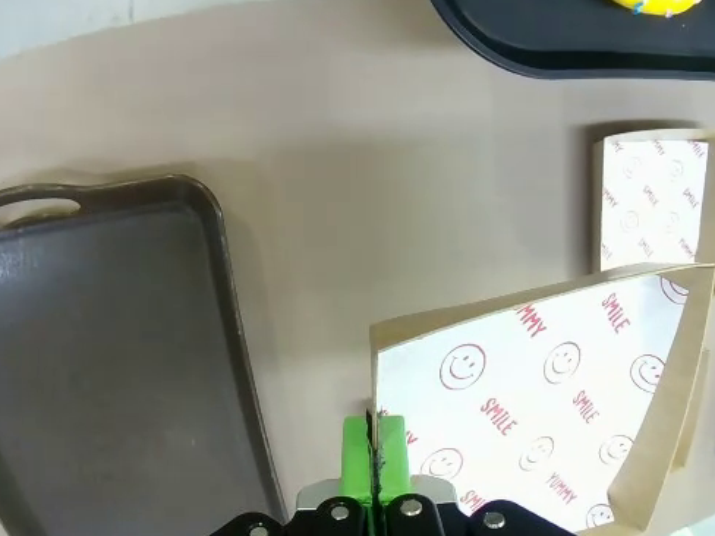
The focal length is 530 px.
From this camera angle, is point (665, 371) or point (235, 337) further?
point (235, 337)

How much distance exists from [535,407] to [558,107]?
0.267 meters

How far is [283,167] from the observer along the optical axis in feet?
1.159

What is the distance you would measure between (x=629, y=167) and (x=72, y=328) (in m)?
0.449

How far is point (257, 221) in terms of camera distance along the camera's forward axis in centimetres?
36.2

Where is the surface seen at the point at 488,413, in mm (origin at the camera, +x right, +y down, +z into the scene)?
(43, 48, 167)

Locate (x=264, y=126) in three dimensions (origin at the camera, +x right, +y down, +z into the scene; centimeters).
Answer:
(-6.3, -9.4, 34.4)

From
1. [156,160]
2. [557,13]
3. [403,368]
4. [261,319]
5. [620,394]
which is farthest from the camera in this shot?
[261,319]

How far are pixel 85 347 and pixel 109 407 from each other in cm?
5.3

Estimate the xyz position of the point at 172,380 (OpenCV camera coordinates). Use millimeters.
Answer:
(-141, 84, 381)

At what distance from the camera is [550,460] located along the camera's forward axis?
7.41 inches

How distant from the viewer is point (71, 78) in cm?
31.6

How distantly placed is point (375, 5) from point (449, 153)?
115 millimetres

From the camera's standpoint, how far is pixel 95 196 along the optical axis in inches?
12.79

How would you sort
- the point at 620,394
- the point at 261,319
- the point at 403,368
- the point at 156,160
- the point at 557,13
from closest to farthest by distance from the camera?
the point at 403,368 < the point at 620,394 < the point at 557,13 < the point at 156,160 < the point at 261,319

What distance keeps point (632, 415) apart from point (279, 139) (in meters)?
0.270

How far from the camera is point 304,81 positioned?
0.338 m

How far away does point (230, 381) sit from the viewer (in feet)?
1.269

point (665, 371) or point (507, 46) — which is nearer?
point (665, 371)

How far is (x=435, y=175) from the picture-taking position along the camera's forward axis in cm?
36.7

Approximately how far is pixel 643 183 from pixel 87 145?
0.422m

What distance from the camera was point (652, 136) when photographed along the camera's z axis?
0.367m
